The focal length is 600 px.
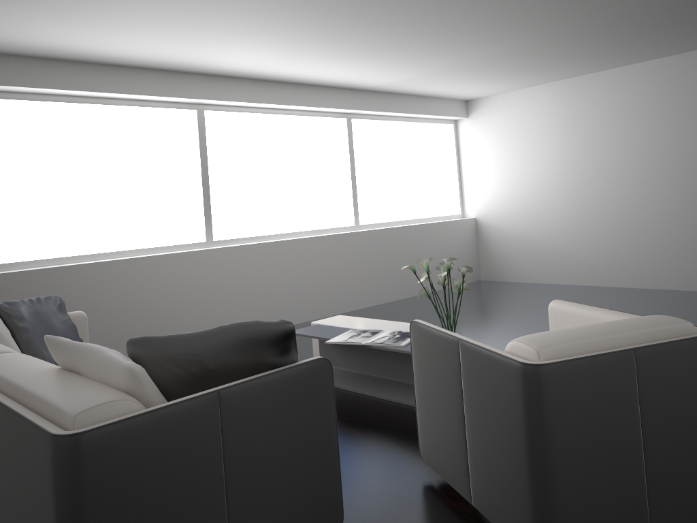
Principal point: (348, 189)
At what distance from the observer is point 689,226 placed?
6.31m

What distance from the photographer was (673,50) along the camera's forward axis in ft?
20.0

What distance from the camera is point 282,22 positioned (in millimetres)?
4252

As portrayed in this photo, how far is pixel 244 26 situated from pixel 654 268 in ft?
16.9

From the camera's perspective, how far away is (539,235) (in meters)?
7.61

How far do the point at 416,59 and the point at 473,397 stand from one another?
4.08 meters

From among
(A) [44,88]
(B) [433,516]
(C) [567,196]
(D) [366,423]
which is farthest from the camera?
(C) [567,196]

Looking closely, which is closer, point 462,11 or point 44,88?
point 462,11

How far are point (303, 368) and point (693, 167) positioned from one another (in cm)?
573

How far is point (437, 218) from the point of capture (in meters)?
8.08

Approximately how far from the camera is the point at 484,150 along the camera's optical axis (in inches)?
321

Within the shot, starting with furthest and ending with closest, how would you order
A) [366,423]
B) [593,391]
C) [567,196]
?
1. [567,196]
2. [366,423]
3. [593,391]

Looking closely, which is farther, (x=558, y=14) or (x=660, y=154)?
(x=660, y=154)

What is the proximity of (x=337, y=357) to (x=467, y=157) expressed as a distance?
4.75 m

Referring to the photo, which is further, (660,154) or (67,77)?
(660,154)

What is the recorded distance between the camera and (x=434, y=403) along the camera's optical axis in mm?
2414

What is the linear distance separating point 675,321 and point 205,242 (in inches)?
176

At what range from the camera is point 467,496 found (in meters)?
2.21

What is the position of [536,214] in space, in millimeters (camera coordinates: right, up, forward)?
(2389, -314, 7637)

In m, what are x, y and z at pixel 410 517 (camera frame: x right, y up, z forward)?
(0.23, -1.22, 2.23)

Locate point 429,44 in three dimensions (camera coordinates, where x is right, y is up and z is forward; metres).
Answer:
(0.70, 1.25, 5.16)

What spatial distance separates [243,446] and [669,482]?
4.40 ft

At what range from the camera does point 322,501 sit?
6.62ft
